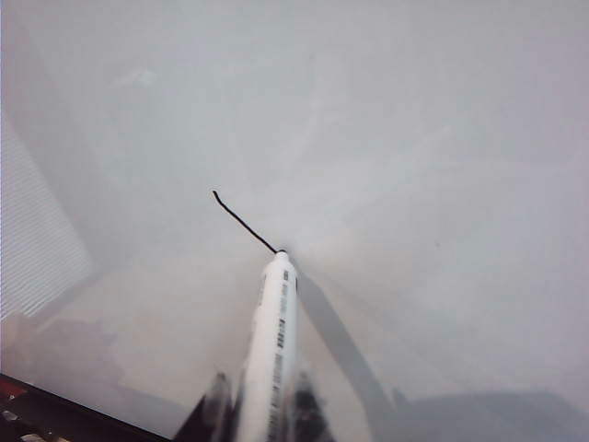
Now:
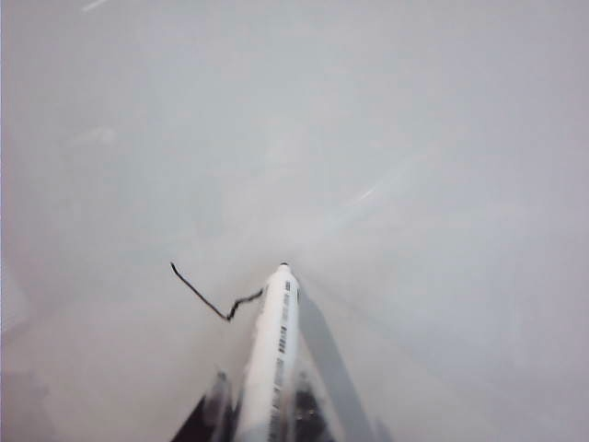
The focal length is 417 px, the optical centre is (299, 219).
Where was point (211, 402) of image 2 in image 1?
on the gripper
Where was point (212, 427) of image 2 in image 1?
on the gripper
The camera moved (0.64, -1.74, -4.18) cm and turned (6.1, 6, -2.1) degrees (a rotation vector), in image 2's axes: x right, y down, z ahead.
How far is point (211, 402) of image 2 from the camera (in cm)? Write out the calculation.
In image 1: it moves with the camera, so can't triangulate
Estimated depth ≈ 8.6 cm
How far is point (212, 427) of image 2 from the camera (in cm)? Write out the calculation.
In image 1: it moves with the camera, so can't triangulate
Estimated depth ≈ 8.0 cm
